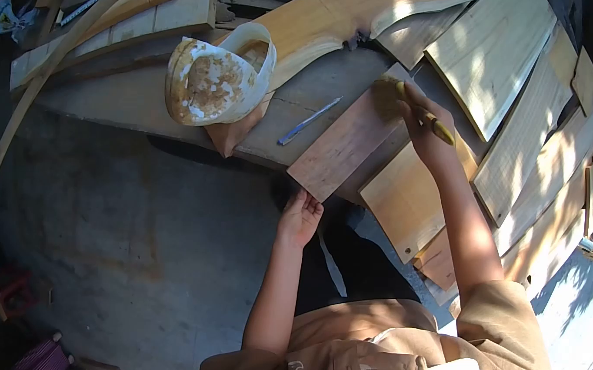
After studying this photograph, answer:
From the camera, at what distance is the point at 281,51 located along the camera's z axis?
0.397 m

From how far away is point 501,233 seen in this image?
20.11 inches

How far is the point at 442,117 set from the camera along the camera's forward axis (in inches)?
11.53

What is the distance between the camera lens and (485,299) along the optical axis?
0.253m

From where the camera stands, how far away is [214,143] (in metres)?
0.441

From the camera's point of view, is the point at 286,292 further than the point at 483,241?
Yes

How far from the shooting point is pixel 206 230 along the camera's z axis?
121.1cm

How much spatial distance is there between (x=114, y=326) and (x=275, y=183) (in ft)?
4.866

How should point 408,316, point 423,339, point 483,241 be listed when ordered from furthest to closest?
point 408,316, point 483,241, point 423,339

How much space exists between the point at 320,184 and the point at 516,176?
459 mm

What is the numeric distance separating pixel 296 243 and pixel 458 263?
0.892 feet

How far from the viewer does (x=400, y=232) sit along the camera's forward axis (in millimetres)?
475

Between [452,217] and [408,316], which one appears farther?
[408,316]

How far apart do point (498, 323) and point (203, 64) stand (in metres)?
0.402

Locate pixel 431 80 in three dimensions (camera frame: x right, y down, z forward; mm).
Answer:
(262, -208, 446)

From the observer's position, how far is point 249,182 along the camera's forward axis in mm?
1154

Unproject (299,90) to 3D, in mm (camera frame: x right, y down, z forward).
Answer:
(5, -164, 442)

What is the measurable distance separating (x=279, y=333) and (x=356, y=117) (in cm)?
37.3

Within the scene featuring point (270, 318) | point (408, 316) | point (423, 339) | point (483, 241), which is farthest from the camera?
point (408, 316)

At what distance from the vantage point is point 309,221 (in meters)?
0.494

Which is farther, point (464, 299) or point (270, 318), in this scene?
point (270, 318)

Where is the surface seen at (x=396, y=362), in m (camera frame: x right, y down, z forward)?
(0.092, 0.158, 0.190)

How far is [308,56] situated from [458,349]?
45.6cm
